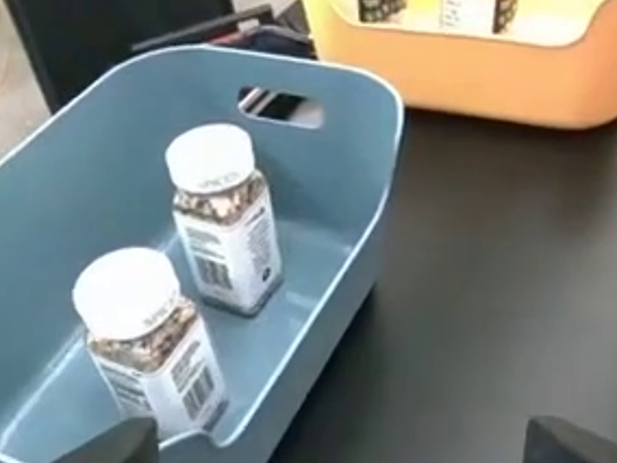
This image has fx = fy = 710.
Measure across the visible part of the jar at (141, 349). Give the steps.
Actual size ≈ 5.3 cm
Opposite edges: (100, 373), (198, 318)
Size in the image = sqrt((198 - 100)^2 + (373 - 318)^2) = 112 px
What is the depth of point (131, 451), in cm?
9.1
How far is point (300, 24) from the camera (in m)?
0.682
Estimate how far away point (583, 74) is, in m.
0.473
